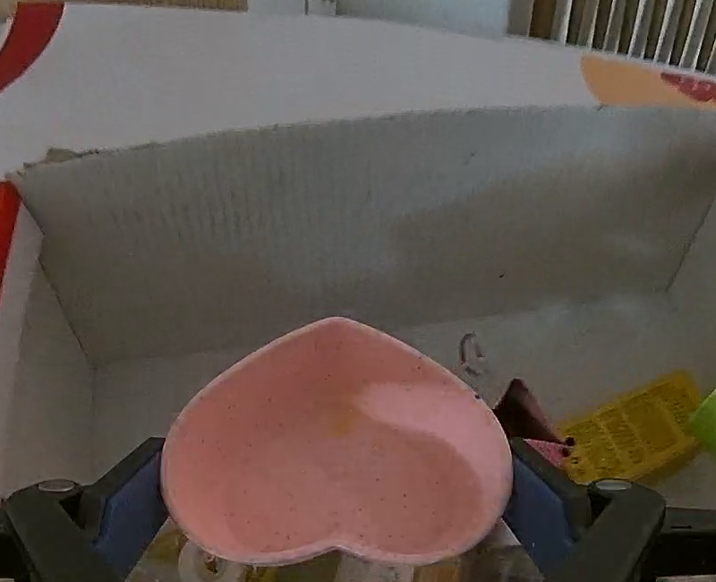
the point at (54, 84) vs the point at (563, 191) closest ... the point at (563, 191)
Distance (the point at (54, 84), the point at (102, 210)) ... 0.267 m
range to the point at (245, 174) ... 0.216 m
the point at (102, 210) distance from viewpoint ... 0.213 m
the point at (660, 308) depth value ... 0.299 m
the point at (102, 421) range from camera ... 0.255 m
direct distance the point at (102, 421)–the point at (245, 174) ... 0.120 m
